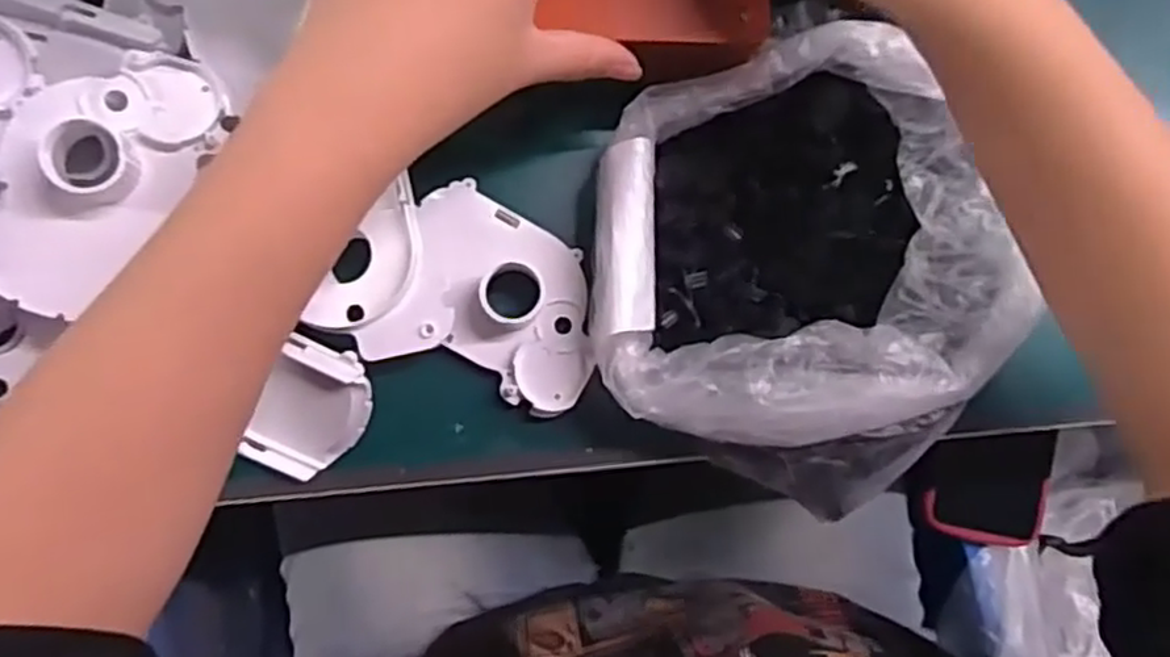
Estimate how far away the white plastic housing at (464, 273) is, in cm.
36.8
